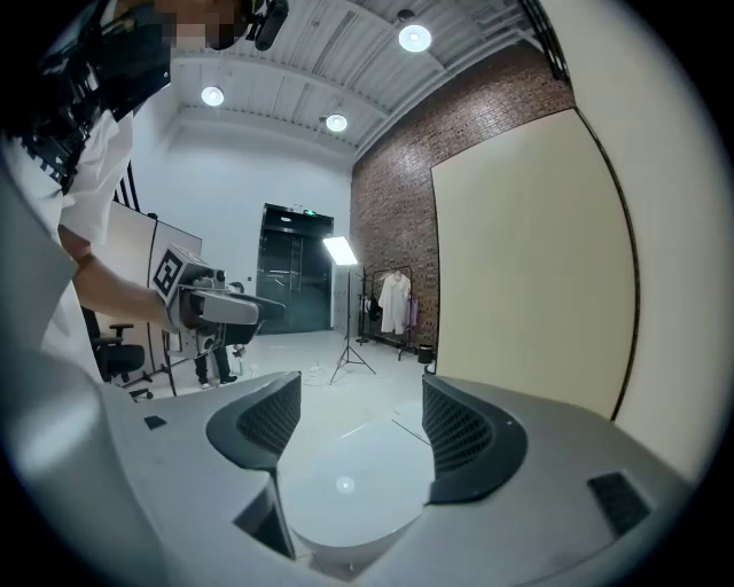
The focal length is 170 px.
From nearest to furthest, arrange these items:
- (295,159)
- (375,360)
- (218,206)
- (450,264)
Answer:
(450,264), (375,360), (218,206), (295,159)

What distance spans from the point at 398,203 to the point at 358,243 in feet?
5.01

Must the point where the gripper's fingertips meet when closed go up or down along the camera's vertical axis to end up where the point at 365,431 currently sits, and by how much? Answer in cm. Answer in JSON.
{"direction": "down", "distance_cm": 46.5}

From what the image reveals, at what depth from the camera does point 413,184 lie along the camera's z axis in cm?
285.4

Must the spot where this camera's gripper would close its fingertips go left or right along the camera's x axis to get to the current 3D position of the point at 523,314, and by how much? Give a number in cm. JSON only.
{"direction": "right", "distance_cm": 62.8}

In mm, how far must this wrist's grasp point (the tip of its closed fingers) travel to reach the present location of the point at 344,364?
2443

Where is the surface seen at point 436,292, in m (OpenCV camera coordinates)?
(1.095, 0.024, 2.480)

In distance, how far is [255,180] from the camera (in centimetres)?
339.6

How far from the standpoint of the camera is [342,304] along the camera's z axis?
418.6 centimetres

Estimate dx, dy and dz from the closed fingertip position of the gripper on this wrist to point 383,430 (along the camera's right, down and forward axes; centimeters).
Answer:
(8.4, 46.4, 43.5)

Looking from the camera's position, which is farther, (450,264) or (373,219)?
(373,219)

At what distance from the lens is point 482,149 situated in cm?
61.5

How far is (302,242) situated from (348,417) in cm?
396.8

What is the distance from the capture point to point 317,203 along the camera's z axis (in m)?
4.31

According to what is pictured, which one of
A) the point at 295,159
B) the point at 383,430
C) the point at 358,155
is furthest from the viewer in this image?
the point at 358,155

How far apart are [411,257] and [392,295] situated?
0.75 metres

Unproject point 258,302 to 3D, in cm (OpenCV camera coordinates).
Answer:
(-16.0, 1.7, 24.4)

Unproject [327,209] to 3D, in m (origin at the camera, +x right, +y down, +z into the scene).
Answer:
(-0.979, -2.265, 4.484)

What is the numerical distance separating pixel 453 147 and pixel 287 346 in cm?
443.4

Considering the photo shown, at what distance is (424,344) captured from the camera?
2520 mm

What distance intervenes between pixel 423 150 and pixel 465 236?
3.05 m

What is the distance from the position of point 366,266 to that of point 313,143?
4.06 m

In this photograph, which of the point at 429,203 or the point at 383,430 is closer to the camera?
the point at 383,430

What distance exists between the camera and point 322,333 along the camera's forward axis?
4152 millimetres

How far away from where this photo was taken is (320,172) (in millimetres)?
4303

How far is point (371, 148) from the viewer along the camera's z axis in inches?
158.93

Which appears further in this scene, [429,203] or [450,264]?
[429,203]
